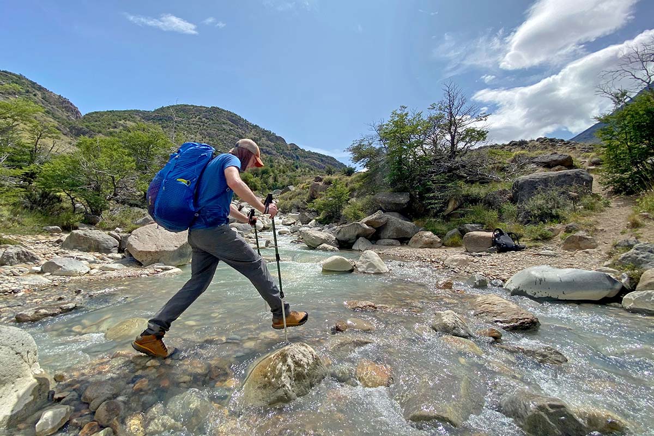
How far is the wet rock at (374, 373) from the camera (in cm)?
273.4
